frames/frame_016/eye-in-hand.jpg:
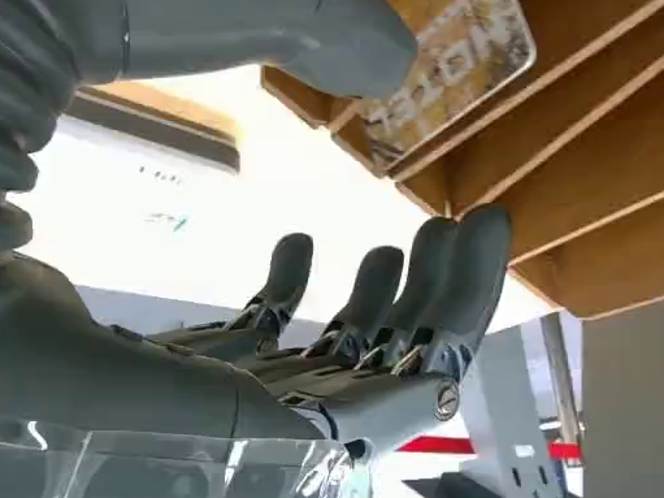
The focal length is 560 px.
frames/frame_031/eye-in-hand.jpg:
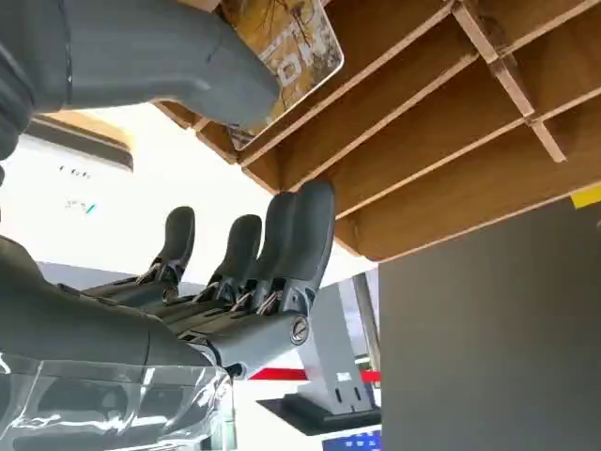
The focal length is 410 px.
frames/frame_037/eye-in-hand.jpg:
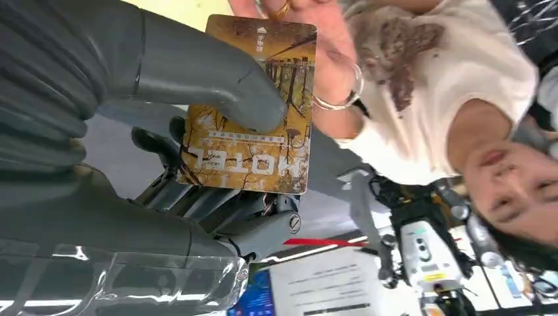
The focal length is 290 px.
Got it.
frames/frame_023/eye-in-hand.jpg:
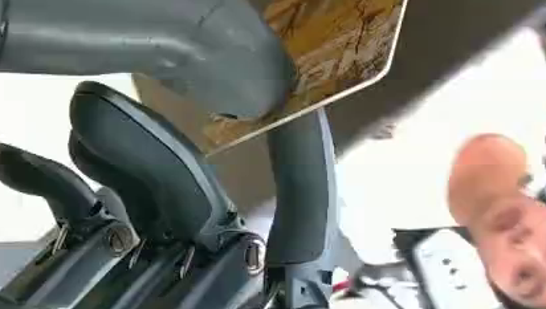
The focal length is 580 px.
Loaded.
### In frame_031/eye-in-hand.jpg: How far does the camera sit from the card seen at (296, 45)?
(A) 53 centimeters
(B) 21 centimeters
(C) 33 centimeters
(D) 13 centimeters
(D) 13 centimeters

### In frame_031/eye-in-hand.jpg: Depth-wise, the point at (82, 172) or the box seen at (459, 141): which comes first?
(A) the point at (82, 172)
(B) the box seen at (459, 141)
(B) the box seen at (459, 141)

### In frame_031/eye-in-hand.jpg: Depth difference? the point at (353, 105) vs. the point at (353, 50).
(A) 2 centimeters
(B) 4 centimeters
(A) 2 centimeters

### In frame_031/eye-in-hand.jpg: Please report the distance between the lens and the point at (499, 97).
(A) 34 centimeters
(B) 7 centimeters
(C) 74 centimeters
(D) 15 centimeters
(D) 15 centimeters

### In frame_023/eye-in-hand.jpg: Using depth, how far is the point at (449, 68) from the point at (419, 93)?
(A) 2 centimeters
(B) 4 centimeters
(A) 2 centimeters

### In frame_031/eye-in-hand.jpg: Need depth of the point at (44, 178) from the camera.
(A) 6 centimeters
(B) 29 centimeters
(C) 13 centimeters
(B) 29 centimeters

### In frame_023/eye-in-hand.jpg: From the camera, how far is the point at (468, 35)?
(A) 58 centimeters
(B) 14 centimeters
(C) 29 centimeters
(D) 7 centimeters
(C) 29 centimeters

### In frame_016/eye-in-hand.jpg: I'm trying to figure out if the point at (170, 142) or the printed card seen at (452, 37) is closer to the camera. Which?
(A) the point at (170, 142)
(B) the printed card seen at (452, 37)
(B) the printed card seen at (452, 37)

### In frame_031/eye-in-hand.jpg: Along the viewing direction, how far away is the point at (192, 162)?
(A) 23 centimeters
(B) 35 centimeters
(B) 35 centimeters

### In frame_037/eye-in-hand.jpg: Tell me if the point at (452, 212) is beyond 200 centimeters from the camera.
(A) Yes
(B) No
(B) No

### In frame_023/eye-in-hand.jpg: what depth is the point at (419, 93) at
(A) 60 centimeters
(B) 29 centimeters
(B) 29 centimeters

